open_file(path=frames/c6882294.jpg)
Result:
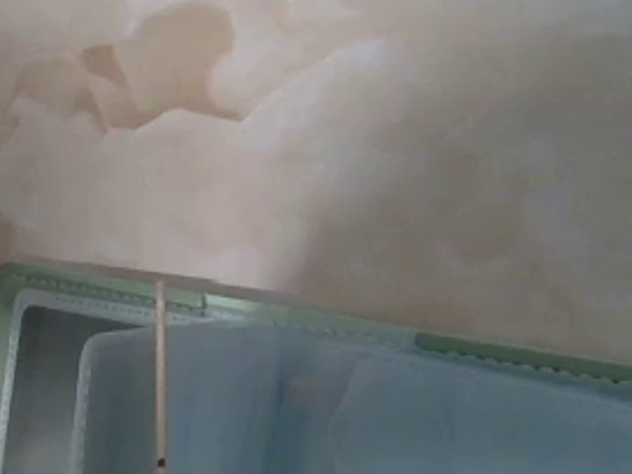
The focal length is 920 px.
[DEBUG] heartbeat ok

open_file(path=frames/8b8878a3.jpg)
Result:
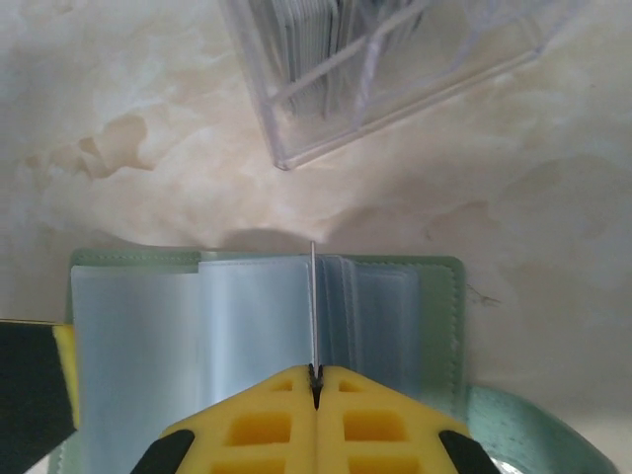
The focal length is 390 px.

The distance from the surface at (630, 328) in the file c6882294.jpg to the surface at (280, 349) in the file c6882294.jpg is 6 centimeters.
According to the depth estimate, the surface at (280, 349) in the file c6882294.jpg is 18 centimeters from the camera.
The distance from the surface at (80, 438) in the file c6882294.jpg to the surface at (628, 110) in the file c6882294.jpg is 12 centimeters.
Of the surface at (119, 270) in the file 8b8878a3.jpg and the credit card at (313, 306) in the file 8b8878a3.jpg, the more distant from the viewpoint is the surface at (119, 270) in the file 8b8878a3.jpg.
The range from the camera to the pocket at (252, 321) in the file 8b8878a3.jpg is 14 centimeters.
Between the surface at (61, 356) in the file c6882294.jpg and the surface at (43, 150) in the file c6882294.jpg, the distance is 5 centimeters.
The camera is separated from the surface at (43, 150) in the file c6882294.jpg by 21 centimeters.
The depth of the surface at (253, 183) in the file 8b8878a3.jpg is 15 centimeters.
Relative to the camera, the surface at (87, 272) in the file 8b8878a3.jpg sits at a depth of 16 centimeters.
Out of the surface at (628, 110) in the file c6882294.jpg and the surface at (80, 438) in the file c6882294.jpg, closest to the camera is the surface at (628, 110) in the file c6882294.jpg.
